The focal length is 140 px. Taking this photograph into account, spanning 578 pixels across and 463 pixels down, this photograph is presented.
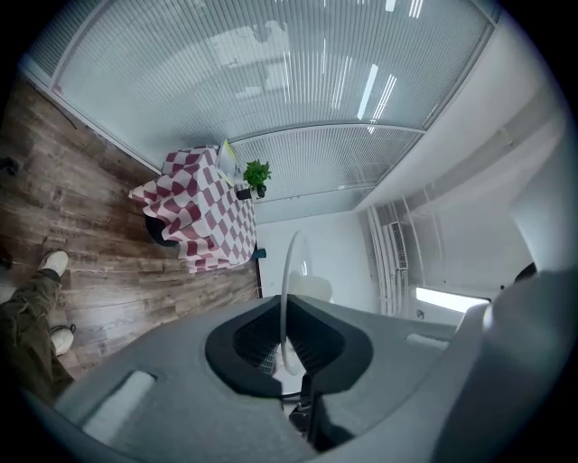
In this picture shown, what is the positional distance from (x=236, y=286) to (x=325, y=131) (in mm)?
2300

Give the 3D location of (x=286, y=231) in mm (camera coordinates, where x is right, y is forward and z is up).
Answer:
(-4, 3004, -39)

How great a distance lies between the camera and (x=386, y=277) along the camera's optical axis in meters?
2.233

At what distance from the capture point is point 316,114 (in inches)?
27.56

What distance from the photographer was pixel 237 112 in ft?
2.042

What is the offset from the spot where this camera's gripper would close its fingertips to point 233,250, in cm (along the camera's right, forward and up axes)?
(-31.0, 62.9, -6.4)

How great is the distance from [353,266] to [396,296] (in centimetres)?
109.0

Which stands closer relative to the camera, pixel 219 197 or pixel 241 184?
pixel 219 197

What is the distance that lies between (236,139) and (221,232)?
0.663 metres

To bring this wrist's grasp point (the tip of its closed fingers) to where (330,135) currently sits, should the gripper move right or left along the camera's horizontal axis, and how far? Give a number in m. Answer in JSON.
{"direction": "right", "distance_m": 0.322}

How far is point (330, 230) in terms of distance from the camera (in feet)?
9.426

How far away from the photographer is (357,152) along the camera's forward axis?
42.08 inches

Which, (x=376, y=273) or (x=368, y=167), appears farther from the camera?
(x=376, y=273)

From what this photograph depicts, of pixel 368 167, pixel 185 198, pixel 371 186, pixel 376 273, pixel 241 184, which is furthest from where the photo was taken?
pixel 376 273

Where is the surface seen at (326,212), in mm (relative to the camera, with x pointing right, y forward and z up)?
(810, 2720, 372)

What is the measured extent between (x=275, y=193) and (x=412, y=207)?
255.9cm

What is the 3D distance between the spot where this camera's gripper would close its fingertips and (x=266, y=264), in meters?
3.042

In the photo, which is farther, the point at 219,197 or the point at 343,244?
the point at 343,244

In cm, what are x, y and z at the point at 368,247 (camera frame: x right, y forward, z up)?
(179.3, 274.9, -38.0)

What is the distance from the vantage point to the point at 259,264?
119.73 inches

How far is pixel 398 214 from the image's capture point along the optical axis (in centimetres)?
229.2

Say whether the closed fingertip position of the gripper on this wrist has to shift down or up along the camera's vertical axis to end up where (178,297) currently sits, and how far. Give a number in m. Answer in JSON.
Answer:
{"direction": "down", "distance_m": 0.532}

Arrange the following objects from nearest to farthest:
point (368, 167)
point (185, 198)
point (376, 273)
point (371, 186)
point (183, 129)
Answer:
point (185, 198)
point (183, 129)
point (368, 167)
point (371, 186)
point (376, 273)

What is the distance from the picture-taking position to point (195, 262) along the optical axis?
25.84 inches

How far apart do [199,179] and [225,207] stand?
0.770 ft

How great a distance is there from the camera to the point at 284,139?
0.887 m

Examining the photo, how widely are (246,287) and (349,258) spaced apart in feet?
7.264
